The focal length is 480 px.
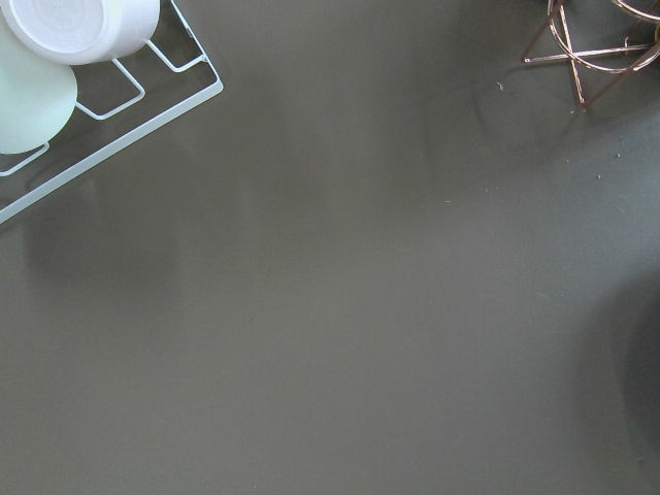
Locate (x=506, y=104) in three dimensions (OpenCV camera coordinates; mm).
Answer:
(142, -118, 387)

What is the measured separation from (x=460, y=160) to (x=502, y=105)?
0.058 m

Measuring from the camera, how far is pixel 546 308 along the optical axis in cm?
36.6

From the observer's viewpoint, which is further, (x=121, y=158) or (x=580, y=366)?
(x=121, y=158)

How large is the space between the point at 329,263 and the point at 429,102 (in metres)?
0.153

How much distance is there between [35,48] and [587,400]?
419mm

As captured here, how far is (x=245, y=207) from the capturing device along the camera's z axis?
14.91 inches

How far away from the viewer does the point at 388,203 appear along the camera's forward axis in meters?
0.378

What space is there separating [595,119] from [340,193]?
8.40 inches

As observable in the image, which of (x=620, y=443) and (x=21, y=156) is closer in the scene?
(x=620, y=443)

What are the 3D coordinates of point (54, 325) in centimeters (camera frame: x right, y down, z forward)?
(-21.3, 5.8, 36.9)

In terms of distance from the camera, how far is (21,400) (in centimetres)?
36.2

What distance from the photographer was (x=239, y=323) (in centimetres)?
36.7

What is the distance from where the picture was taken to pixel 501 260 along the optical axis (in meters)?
0.371

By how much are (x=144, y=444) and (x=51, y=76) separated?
0.260 metres

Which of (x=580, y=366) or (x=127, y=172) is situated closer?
(x=580, y=366)

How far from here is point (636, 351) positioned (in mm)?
361

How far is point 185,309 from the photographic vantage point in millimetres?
369

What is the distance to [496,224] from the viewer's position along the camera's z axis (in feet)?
1.228

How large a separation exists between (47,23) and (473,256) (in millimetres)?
309

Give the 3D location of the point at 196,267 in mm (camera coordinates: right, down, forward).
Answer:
(-104, 13, 373)
